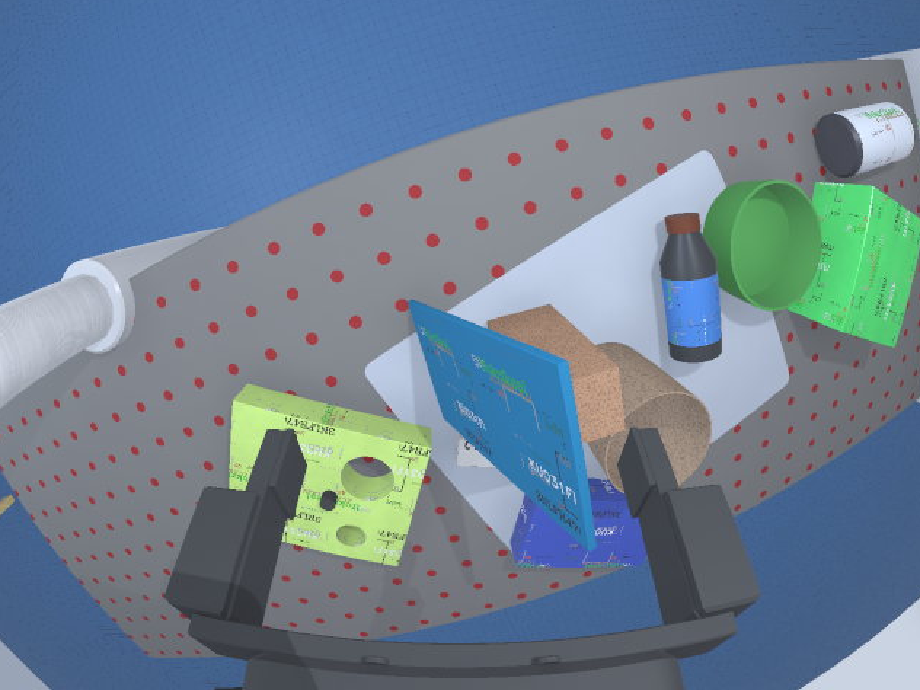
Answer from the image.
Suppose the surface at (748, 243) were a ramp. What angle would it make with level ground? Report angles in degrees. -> 0°
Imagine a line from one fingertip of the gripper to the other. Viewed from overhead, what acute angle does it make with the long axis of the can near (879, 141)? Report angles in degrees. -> 20°
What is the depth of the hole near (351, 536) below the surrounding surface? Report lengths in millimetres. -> 30 mm
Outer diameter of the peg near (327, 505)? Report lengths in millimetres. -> 14 mm
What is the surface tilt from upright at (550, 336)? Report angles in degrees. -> 0°
